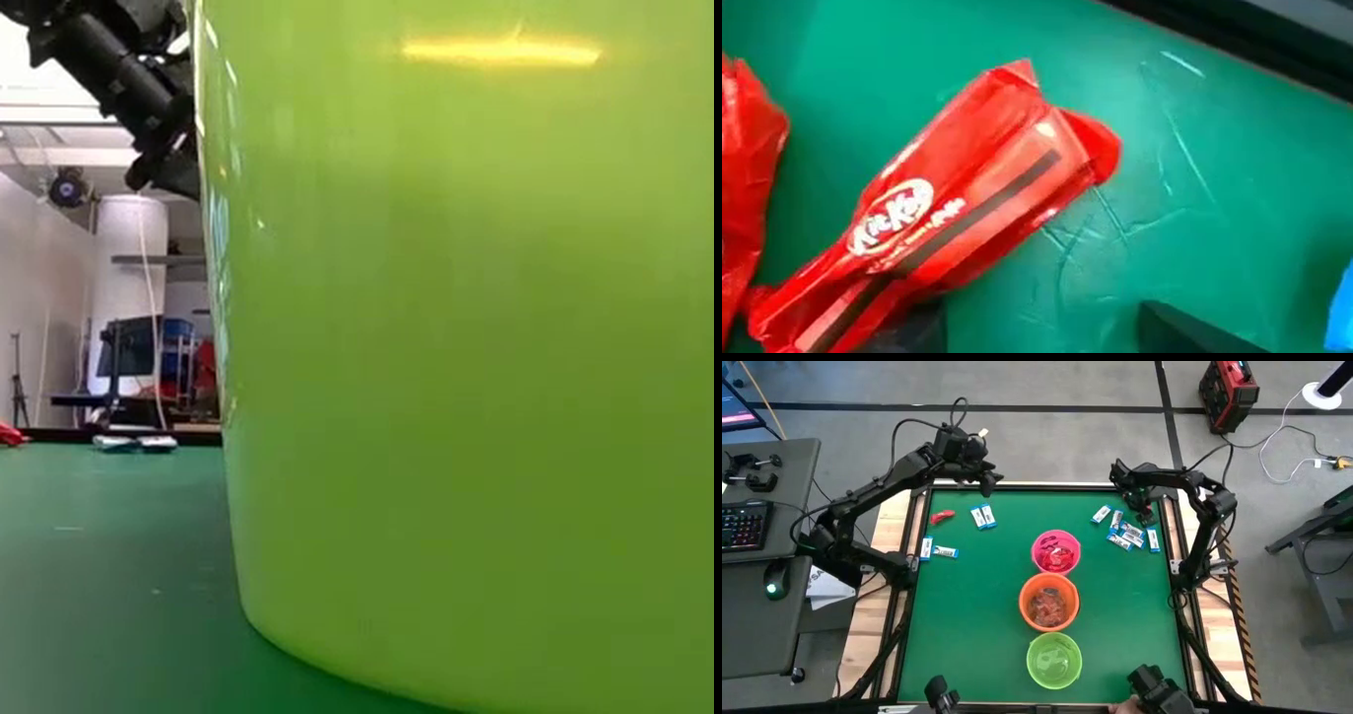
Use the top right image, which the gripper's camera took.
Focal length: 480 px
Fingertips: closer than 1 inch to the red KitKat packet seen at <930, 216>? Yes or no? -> No
